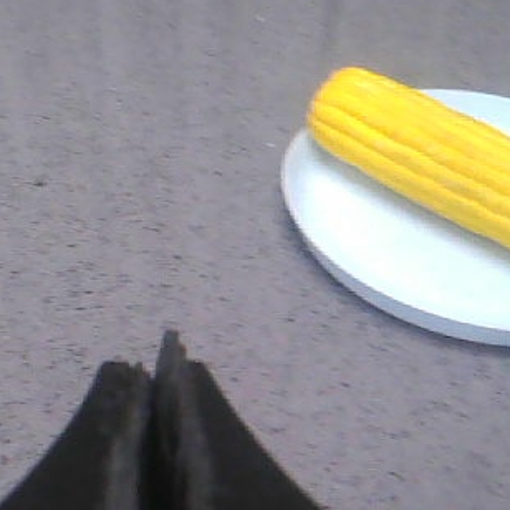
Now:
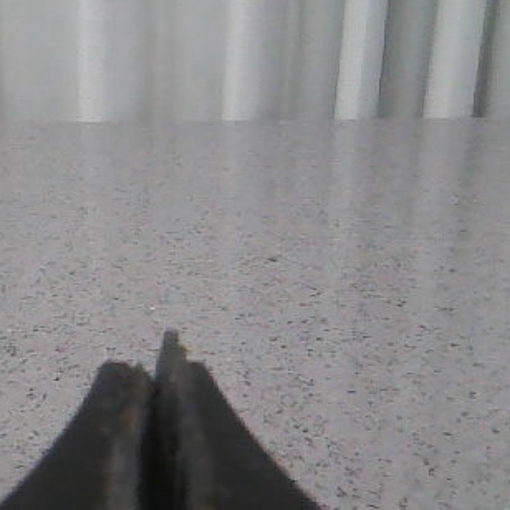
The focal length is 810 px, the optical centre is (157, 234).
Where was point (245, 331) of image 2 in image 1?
[16, 296]
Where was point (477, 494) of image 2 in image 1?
hidden
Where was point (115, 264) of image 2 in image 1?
out of view
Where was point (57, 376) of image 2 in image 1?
out of view
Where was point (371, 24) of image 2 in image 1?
out of view
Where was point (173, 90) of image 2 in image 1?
out of view
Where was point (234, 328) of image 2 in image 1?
[4, 295]
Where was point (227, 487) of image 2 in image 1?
on the gripper
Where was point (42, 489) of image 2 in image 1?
on the gripper
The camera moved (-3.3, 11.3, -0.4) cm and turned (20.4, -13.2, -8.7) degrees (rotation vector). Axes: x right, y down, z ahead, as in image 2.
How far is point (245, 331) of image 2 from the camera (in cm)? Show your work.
Same point in image 1: (16, 296)
Lens distortion: small
Without the rotation = (16, 296) rotated by (-20.4, 13.2, 8.7) degrees = (169, 594)
Shift in y = 594 - 331 = 263 px
Pixels from centre = 594 - 234 = 360 px
Depth = (focal length * move down - pixels from centre * move ahead) / shift = (810 * 11.3 - 360 * (-0.4)) / 263 = (9153 - (-144)) / 263 = 9297 / 263 = 35.3 cm
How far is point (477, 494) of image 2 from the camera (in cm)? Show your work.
Same point in image 1: hidden, so can't triangulate
Depth ~ 25.2 cm
